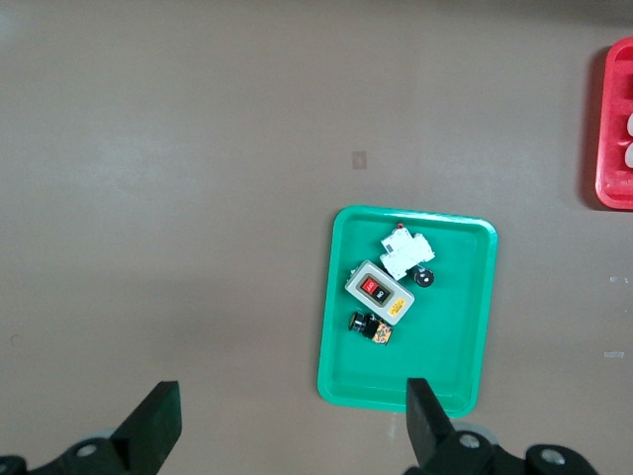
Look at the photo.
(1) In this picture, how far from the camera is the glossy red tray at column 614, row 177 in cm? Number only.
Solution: 62.0
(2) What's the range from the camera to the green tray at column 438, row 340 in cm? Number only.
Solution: 64.6
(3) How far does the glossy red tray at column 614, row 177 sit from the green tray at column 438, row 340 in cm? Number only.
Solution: 39.2
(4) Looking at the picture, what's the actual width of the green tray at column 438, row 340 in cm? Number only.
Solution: 26.4
